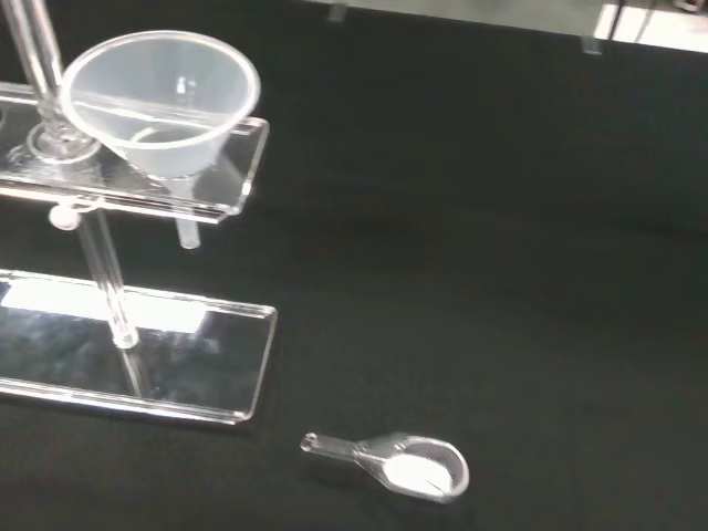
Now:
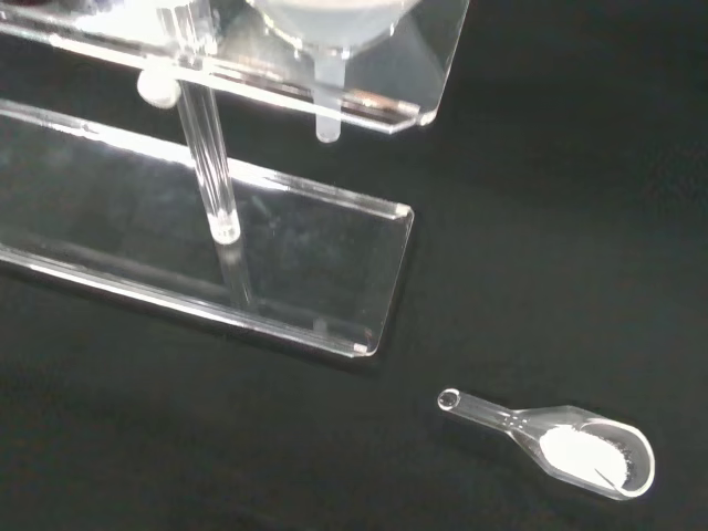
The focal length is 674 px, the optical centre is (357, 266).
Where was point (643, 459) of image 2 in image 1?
[457, 465]
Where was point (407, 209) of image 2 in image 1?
[272, 309]
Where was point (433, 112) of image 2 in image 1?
[237, 207]
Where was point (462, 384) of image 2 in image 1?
[320, 431]
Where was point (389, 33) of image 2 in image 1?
[213, 166]
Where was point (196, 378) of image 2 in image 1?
[103, 455]
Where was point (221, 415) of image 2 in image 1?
[125, 480]
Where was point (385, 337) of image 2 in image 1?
[259, 404]
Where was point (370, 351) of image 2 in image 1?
[246, 415]
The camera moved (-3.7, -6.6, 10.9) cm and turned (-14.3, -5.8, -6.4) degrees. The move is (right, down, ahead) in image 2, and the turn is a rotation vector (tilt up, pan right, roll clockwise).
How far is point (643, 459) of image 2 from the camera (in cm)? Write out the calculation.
Same point in image 1: (457, 465)
Lens distortion: small
With the camera's turn undone = (457, 465) rotated by (14.3, 5.8, 6.4) degrees = (509, 307)
Shift in y = 307 - 459 = -152 px
Pixels from centre = 307 - 266 = 41 px
Depth = (focal length × move down - pixels from centre × move ahead) / shift = (674 × (-6.6) - 41 × 10.9) / (-152) = (-4448.4 - 446.9) / (-152) = -4895.3 / (-152) = 32.2 cm
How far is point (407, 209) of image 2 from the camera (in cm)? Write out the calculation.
Same point in image 1: (272, 309)
Lens distortion: small
With the camera's turn undone = (272, 309) rotated by (14.3, 5.8, 6.4) degrees = (345, 134)
Shift in y = 134 - 209 = -75 px
Pixels from centre = 134 - 266 = -132 px
Depth = (focal length × move down - pixels from centre × move ahead) / shift = (674 × (-6.6) - (-132) × 10.9) / (-75) = (-4448.4 - (-1438.8)) / (-75) = -3009.6 / (-75) = 40.1 cm
